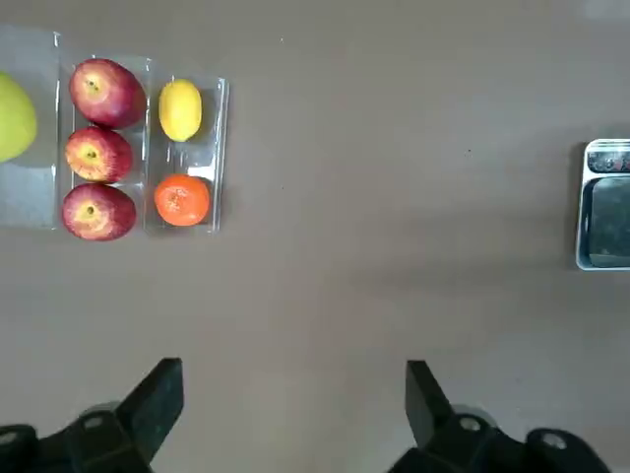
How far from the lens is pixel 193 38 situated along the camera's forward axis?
57.7 cm

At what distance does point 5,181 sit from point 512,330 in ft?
2.807

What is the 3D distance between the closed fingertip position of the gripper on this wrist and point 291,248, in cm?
46.9

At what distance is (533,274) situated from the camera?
2.065 ft

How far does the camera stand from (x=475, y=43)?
1.904 feet

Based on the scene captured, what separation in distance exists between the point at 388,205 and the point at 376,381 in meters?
0.301

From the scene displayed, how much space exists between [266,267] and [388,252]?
0.658 feet

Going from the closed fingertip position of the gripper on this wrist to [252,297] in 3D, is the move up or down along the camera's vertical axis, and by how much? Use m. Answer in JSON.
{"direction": "down", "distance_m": 0.041}

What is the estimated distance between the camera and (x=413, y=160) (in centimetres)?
60.4

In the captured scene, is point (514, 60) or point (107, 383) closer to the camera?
point (514, 60)

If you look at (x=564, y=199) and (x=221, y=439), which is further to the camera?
(x=221, y=439)

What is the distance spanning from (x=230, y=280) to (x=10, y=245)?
0.366m

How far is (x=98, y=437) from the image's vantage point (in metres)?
0.091

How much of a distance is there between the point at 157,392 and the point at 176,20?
616 millimetres

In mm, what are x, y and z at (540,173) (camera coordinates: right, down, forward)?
(359, -109, 607)

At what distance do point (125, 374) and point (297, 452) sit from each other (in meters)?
0.329

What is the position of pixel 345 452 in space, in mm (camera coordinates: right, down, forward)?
(50, 373, 672)

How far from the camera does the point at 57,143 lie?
23.00 inches

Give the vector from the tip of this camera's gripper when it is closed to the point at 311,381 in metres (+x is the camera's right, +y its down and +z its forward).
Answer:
(-0.001, 0.189, 0.498)

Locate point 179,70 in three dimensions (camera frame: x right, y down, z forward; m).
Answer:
(-0.211, -0.263, 0.583)

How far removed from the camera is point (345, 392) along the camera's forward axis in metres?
0.657

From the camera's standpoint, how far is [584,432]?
66.6 cm

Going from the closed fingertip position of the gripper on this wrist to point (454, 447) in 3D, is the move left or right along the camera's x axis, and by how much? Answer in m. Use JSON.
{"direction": "right", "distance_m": 0.039}

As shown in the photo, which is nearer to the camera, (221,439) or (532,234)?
(532,234)

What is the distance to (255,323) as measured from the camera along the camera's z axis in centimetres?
63.9
